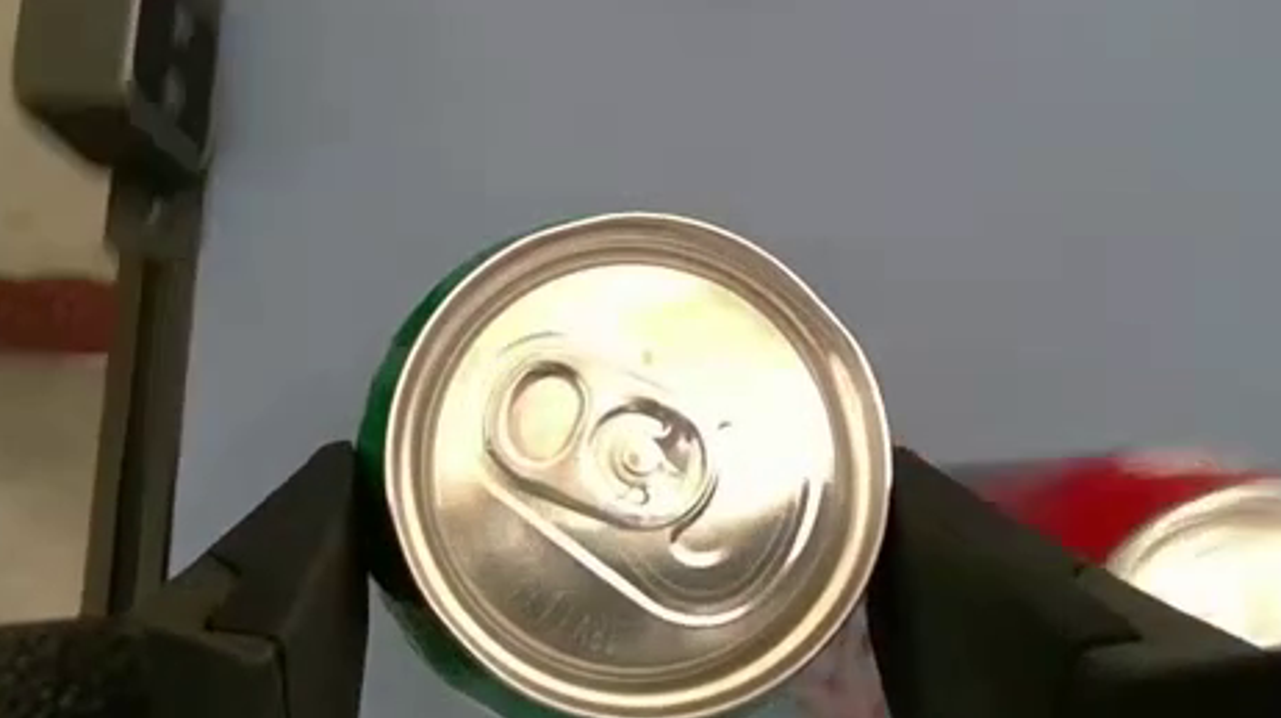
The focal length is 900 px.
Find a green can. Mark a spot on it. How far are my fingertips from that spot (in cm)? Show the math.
Where the fingertips would meet: at (628, 493), depth ≈ 10.9 cm
Green can: at (625, 456), depth ≈ 9.0 cm
Ahead = object depth - fingertip depth = 9.0 - 10.9 = -1.9 cm
Right of the fingertips ≈ -0.2 cm
Down from the fingertips ≈ -0.7 cm
Distance = sqrt(ahead^2 + right^2 + down^2) = sqrt((-1.9)^2 + (-0.2)^2 + (-0.7)^2) = 2.0 cm
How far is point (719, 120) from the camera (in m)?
0.251
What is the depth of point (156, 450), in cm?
22.2
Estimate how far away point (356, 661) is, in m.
0.089
